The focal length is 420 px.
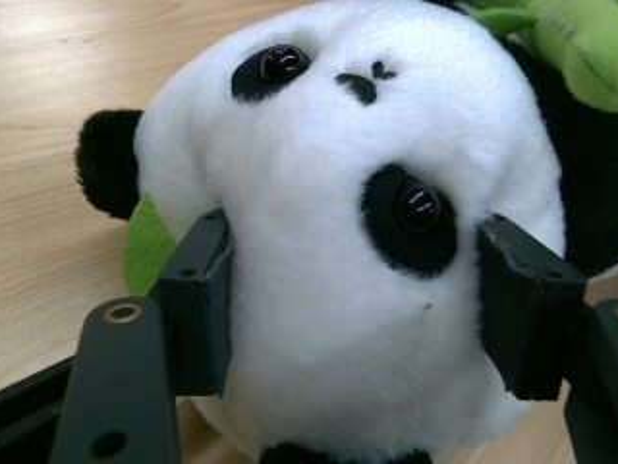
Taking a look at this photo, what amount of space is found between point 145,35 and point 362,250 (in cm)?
19.7

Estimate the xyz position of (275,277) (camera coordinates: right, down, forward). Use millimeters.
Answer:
(-7, 10, 91)

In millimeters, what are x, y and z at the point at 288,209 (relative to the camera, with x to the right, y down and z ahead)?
(-5, -5, 94)

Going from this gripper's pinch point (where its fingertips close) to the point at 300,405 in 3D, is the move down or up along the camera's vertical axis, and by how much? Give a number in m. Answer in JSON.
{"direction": "down", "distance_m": 0.033}

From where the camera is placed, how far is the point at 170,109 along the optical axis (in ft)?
0.35

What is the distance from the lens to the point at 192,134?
0.370 feet

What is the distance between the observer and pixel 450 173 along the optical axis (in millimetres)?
84

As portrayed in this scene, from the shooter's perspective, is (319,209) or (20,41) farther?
(20,41)

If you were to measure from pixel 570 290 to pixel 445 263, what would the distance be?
23 millimetres

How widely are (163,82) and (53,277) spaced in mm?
113

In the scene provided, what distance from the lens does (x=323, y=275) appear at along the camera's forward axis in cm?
9.2

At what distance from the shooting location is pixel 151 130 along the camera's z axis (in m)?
0.11

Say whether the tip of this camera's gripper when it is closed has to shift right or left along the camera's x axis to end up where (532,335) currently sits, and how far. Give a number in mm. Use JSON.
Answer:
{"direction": "right", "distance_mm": 28}

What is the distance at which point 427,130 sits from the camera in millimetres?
95

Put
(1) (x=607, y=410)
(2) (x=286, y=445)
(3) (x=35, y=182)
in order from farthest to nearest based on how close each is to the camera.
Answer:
(3) (x=35, y=182) > (2) (x=286, y=445) > (1) (x=607, y=410)

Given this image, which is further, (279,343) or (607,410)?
(279,343)

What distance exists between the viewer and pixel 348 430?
0.316 feet

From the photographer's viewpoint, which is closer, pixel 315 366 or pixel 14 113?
pixel 315 366

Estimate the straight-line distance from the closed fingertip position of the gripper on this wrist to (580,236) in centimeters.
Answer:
6.7

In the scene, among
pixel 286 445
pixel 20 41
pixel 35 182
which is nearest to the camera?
pixel 286 445

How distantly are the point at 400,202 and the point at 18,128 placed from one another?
164 millimetres

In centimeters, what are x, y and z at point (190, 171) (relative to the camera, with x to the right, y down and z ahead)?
(-3.0, -1.5, 10.6)

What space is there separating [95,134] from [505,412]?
0.13 metres

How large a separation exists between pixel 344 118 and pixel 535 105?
4.9 cm

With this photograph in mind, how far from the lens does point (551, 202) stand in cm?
9.2

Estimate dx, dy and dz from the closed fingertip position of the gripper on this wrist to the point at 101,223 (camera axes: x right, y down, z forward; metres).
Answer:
(-0.089, -0.010, 0.046)

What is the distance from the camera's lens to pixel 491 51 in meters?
0.10
